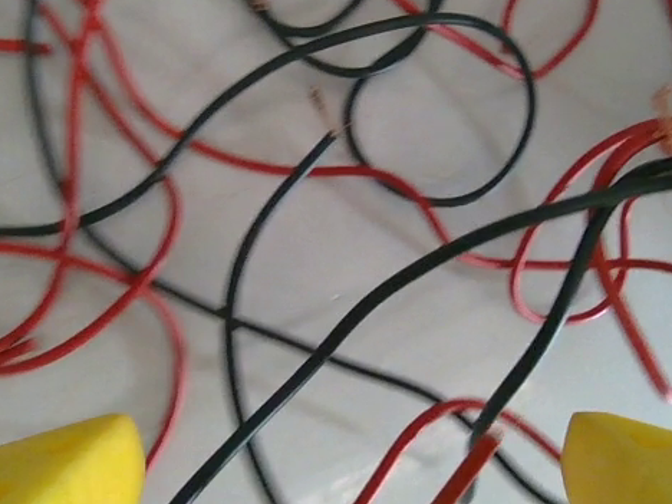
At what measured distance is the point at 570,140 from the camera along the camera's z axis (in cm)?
20.2

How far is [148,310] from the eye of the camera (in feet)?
0.541

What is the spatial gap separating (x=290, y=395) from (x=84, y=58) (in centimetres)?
11.3

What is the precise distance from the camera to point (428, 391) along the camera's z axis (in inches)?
7.38

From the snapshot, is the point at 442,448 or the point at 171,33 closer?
the point at 171,33

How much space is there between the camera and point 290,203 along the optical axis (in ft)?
0.577

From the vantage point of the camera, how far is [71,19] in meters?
0.159

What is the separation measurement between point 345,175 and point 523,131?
0.219 ft

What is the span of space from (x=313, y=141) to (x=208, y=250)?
0.154ft

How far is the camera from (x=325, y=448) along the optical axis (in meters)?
0.179

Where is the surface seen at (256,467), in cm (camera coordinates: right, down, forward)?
(-2.4, 6.5, 17.1)

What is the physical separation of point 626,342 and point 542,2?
5.06 inches

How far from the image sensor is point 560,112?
20.1 centimetres

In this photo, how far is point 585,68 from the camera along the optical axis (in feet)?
0.669

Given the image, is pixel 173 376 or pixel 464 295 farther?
pixel 464 295

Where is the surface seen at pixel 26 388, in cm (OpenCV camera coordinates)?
(-8.5, 3.8, 15.7)

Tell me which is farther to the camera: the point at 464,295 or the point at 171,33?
the point at 464,295

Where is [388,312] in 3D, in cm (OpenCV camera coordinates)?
(1.7, 1.9, 18.4)

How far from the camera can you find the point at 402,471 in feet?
0.608

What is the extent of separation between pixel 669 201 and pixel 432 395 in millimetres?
120

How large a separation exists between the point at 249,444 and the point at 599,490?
0.112 meters
